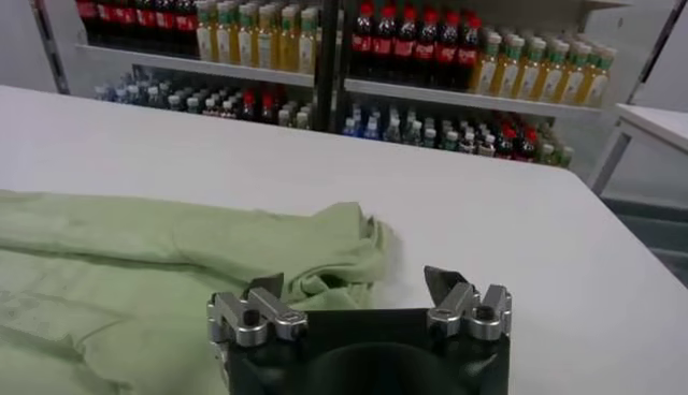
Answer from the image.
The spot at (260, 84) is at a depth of 1457mm.
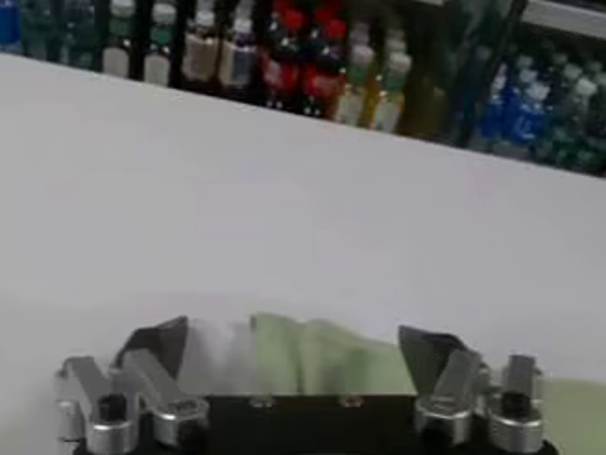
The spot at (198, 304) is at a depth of 255mm.
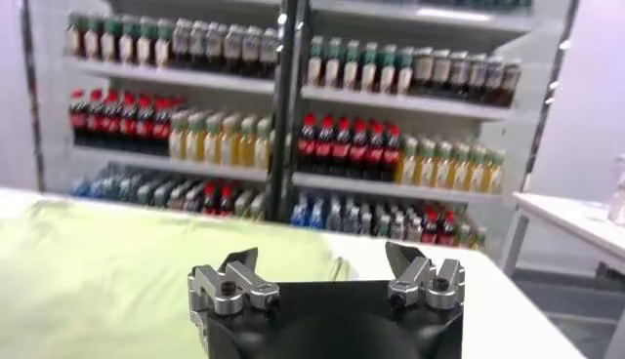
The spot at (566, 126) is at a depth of 1836mm.
